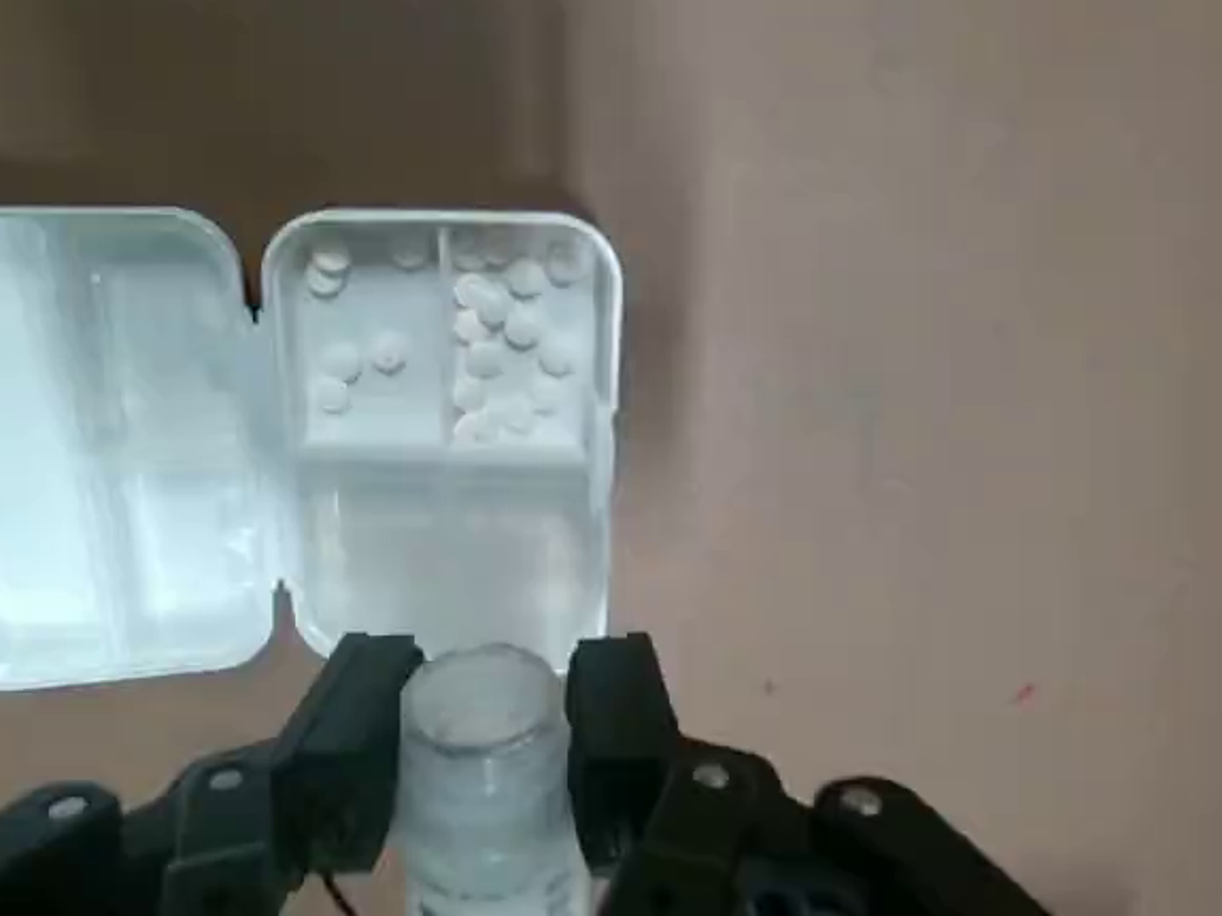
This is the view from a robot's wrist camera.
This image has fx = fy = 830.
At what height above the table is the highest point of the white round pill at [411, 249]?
about 16 millimetres
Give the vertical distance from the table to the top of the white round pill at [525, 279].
about 16 millimetres
